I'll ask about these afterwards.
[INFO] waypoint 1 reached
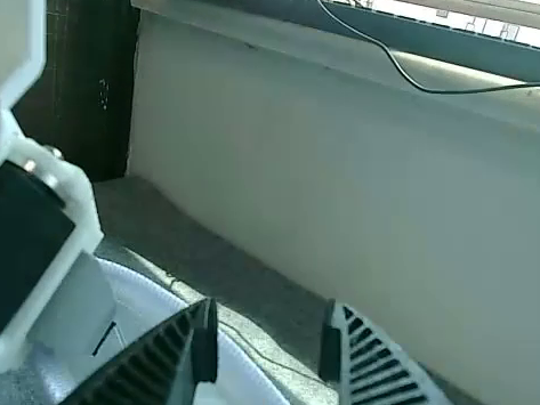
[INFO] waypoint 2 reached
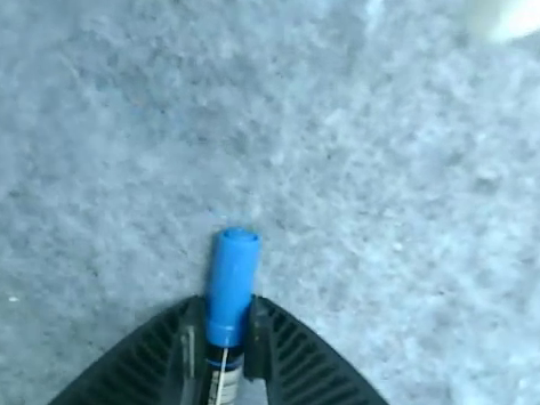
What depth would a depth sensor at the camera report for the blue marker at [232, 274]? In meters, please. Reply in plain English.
It's 0.109 m away.
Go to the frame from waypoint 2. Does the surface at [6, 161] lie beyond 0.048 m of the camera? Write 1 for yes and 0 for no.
1
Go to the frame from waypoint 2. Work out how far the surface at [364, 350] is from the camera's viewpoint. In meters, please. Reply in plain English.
Looks like 0.122 m.
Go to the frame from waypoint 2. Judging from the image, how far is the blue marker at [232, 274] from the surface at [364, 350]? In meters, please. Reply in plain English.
Straight line: 0.039 m.
